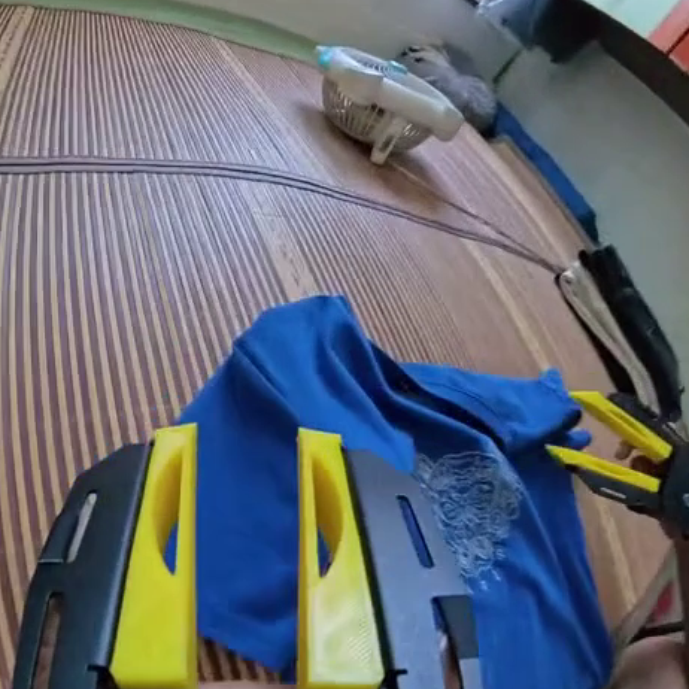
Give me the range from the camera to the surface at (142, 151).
55.6 centimeters

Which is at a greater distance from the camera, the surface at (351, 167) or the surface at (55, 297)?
the surface at (351, 167)

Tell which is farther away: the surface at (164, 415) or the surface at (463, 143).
the surface at (463, 143)

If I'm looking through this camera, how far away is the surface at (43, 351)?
30.7 centimeters

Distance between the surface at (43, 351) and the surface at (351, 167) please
74.9 centimeters

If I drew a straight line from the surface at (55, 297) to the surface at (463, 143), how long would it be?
165.1 centimeters

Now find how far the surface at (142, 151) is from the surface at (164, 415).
44.1 centimeters

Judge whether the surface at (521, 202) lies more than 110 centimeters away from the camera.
yes

